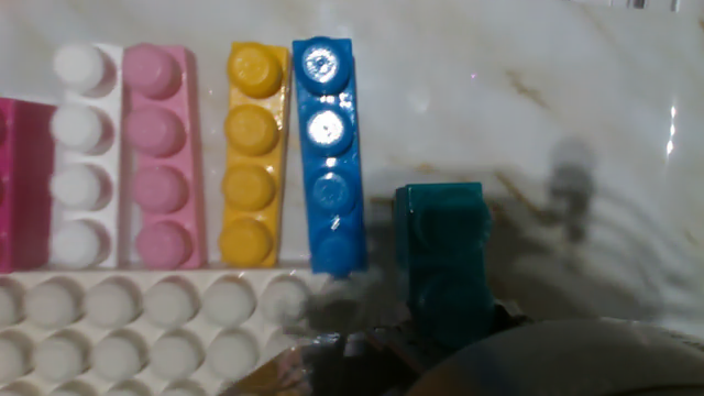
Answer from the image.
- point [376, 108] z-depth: 29.8 centimetres
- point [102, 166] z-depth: 27.8 centimetres
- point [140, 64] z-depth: 25.6 centimetres
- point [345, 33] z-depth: 29.2 centimetres
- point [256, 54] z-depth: 25.4 centimetres
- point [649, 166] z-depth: 30.6 centimetres
